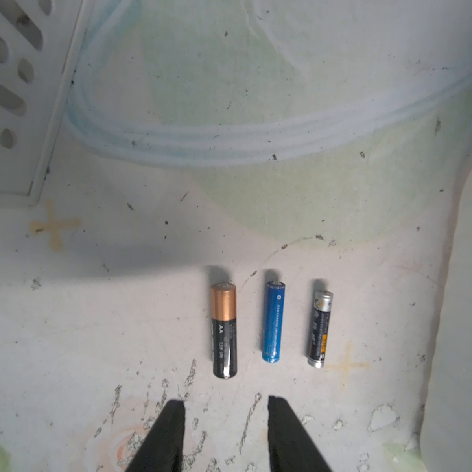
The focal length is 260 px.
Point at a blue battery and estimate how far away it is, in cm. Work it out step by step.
Location: (274, 287)
Endpoints: (270, 362), (276, 281)
Apparent size = sqrt((276 - 270)^2 + (362 - 281)^2) = 81 px
Real size ≈ 4.4 cm
Depth = focal length * real size / apparent size = 260 * 4.4 / 81 = 14.1 cm
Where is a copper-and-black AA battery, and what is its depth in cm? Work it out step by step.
Location: (222, 290)
Endpoints: (223, 282), (225, 378)
Apparent size = sqrt((225 - 223)^2 + (378 - 282)^2) = 96 px
Real size ≈ 5.0 cm
Depth = focal length * real size / apparent size = 260 * 5.0 / 96 = 13.5 cm
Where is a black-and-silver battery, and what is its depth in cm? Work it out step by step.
Location: (324, 297)
Endpoints: (314, 366), (324, 289)
Apparent size = sqrt((324 - 314)^2 + (366 - 289)^2) = 78 px
Real size ≈ 4.4 cm
Depth = focal length * real size / apparent size = 260 * 4.4 / 78 = 14.7 cm
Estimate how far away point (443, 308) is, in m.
0.161
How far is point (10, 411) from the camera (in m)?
0.148
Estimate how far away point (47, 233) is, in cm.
13.4
